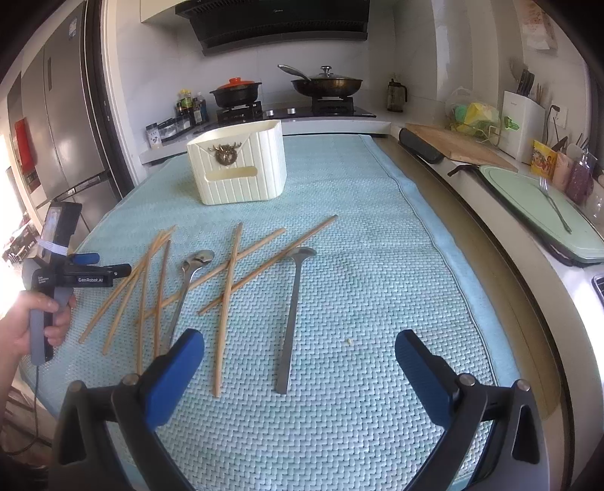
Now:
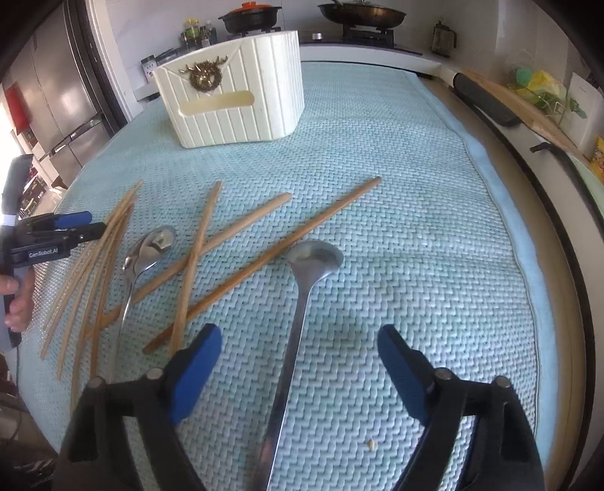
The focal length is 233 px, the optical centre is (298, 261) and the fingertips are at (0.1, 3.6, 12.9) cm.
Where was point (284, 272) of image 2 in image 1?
[286, 264]
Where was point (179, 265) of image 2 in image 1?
[221, 268]
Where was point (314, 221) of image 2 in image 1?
[300, 240]
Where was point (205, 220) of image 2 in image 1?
[236, 242]
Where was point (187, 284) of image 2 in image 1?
[230, 273]
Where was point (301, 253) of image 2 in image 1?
[294, 252]
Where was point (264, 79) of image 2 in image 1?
[264, 159]
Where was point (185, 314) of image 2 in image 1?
[230, 288]
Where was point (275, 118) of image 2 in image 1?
[270, 185]
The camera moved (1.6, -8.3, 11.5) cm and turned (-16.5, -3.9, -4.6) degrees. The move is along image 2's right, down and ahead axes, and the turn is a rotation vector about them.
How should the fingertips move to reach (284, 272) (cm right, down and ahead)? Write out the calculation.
Same point in image 1: (286, 264)
Lens distortion: small
Corrected for the turn = (286, 264) rotated by (16.5, 3.9, 4.6) degrees = (304, 195)
Shift in y = 195 - 272 = -77 px
Pixels from centre = 195 - 261 = -66 px
Depth = (focal length * move down - pixels from centre * move ahead) / shift = (233 * (-8.3) - (-66) * 11.5) / (-77) = (-1933.9 - (-759)) / (-77) = -1174.9 / (-77) = 15.3 cm
Right of the camera = (x - centre x) * depth / focal length = (284 - 298) * 15.3 / 233 = -0.9 cm
Down from the camera = (y - centre y) * depth / focal length = (272 - 261) * 15.3 / 233 = 0.7 cm
From the fingertips = (right, down, depth) - fingertips = (-0.9, 0.7, 15.3) - (0.1, 3.6, 12.9) = (-1.0, -2.9, 2.4) cm
Between the fingers? no
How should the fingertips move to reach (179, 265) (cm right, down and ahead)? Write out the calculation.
Same point in image 1: (221, 268)
Lens distortion: small
Corrected for the turn = (221, 268) rotated by (16.5, 3.9, 4.6) degrees = (238, 194)
Shift in y = 194 - 265 = -71 px
Pixels from centre = 194 - 261 = -67 px
Depth = (focal length * move down - pixels from centre * move ahead) / shift = (233 * (-8.3) - (-67) * 11.5) / (-71) = (-1933.9 - (-770.5)) / (-71) = -1163.4 / (-71) = 16.4 cm
Right of the camera: about -9.2 cm
Down from the camera: about 0.3 cm
From the fingertips = (right, down, depth) - fingertips = (-9.2, 0.3, 16.4) - (0.1, 3.6, 12.9) = (-9.3, -3.3, 3.5) cm
Between the fingers? no
